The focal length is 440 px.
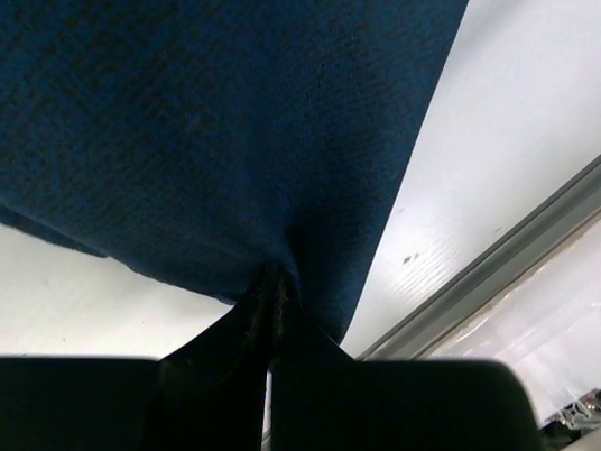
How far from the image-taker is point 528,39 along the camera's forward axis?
0.14 m

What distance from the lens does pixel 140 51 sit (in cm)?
8.9

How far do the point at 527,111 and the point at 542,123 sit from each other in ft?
0.04

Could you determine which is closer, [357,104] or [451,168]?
[357,104]

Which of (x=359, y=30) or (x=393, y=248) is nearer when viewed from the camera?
(x=359, y=30)

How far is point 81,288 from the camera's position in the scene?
13.9 cm

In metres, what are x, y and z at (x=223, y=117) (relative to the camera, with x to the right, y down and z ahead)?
(-0.019, -0.026, 0.107)

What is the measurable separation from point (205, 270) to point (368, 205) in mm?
56

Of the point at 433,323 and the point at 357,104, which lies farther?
the point at 433,323

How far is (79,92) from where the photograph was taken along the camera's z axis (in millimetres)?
89

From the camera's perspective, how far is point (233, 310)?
0.353 feet

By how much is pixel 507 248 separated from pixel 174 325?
6.87 inches

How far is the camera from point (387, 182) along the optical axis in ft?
0.45

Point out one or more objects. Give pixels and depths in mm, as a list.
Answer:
- navy cloth (191, 103): 101 mm

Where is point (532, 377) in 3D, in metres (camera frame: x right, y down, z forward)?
(0.226, 0.148, 0.429)

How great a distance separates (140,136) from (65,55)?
0.02 m

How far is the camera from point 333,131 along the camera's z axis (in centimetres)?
12.1

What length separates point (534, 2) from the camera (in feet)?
0.43
